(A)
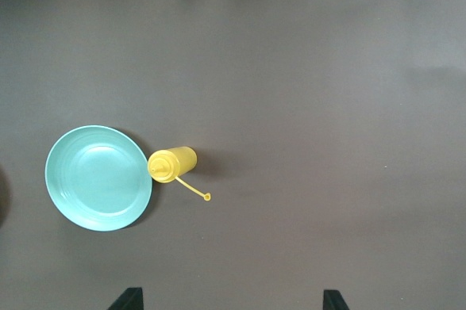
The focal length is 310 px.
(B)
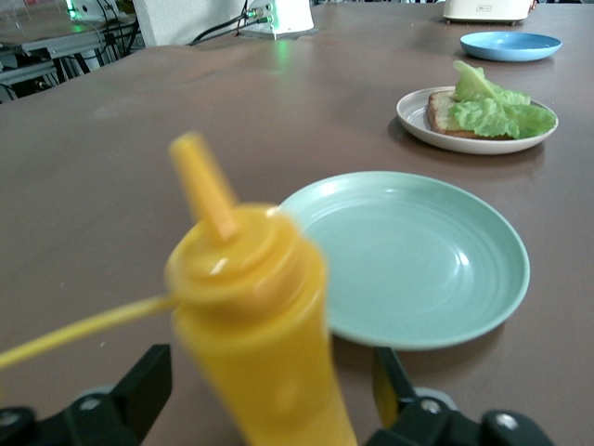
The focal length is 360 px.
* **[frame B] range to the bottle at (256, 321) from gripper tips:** 7.6 cm
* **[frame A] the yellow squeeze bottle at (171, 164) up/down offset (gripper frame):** up: 5.6 cm
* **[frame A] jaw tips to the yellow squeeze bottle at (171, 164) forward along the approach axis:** 28.0 cm
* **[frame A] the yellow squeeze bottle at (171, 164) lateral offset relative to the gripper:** left: 10.7 cm
